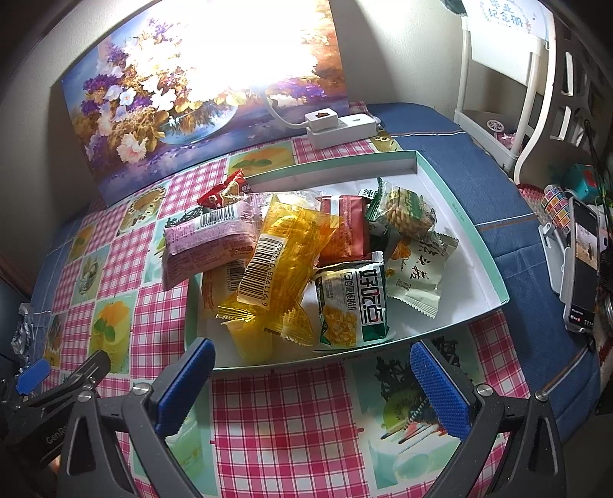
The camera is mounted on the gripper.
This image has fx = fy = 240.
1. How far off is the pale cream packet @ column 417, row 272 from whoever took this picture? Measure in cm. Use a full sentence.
The camera sees the pale cream packet @ column 417, row 272 at a depth of 19.4 cm.
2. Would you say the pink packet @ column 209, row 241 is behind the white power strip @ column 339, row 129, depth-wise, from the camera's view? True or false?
false
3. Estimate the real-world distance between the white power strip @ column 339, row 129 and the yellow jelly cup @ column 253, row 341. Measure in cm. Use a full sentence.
The distance from the white power strip @ column 339, row 129 to the yellow jelly cup @ column 253, row 341 is 33.2 cm.
